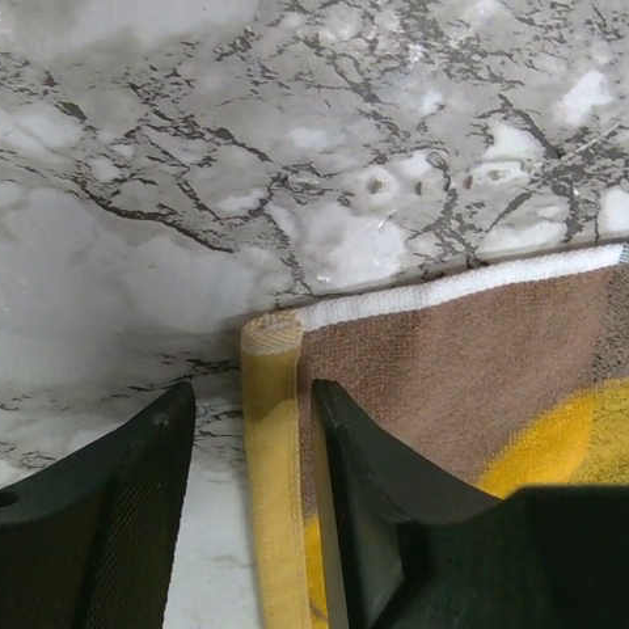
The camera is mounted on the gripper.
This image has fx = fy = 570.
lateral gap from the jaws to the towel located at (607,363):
Right 12 cm
